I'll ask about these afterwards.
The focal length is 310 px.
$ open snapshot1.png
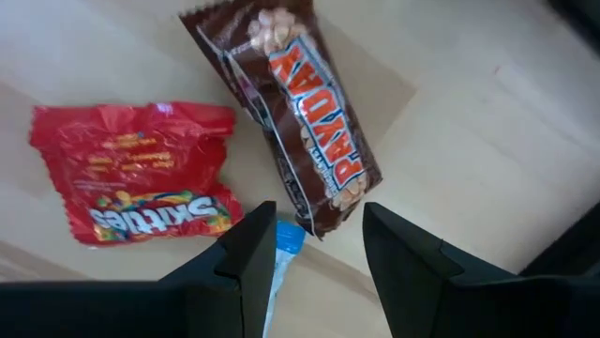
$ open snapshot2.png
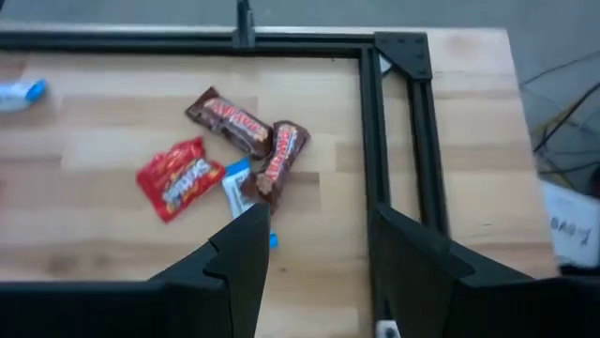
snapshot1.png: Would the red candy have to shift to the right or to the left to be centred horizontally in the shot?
right
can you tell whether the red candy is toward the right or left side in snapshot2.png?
left
